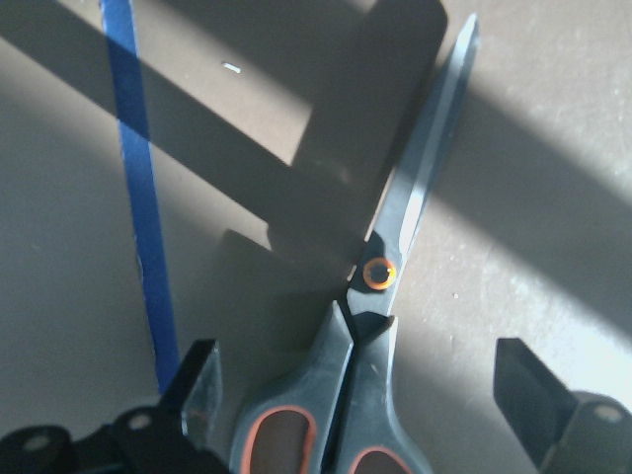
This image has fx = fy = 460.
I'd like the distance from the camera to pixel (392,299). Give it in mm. 149
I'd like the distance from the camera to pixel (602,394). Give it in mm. 156
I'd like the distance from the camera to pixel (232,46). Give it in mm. 143
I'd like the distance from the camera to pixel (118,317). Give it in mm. 167
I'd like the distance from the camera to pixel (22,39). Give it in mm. 148
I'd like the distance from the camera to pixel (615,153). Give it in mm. 140
